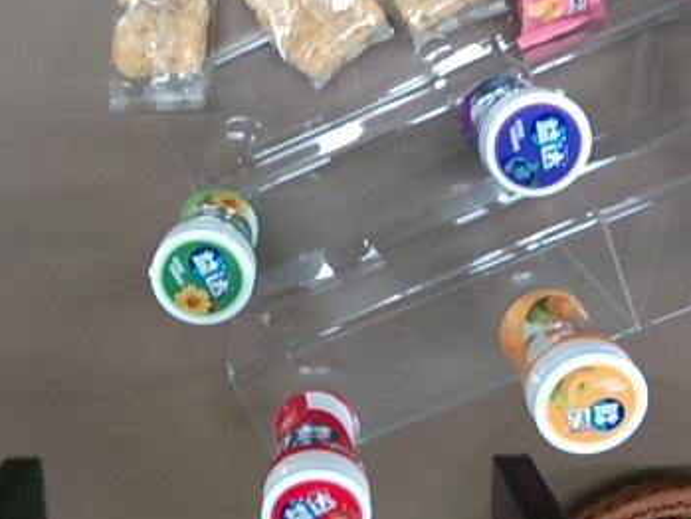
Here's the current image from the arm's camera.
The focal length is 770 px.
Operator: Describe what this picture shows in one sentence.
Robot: Seen from above, four small containers with white-rimmed, colourful lids sit on and around a clear stepped rack, with wrapped snacks along the top edge and dark gripper fingers at the bottom.
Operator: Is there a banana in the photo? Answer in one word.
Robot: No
Operator: Roughly how much farther back than the surface at (594,418) is the surface at (42,234)? (in centimetres) No need to be exact.
Robot: About 20 centimetres further away.
Operator: Camera-wise, the surface at (678,205) or the red-lidded canister at (315,488), which is closer?
Robot: Closer: the red-lidded canister at (315,488)
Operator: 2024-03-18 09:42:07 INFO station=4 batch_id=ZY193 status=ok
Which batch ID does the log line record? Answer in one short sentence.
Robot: The batch ID is ZY193.
Operator: Work out how far the red-lidded canister at (315,488) is from the surface at (604,143). (in centimetres) No need to be exact.
Robot: I get 33 centimetres.
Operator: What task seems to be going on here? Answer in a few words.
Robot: Handling items on a display rack
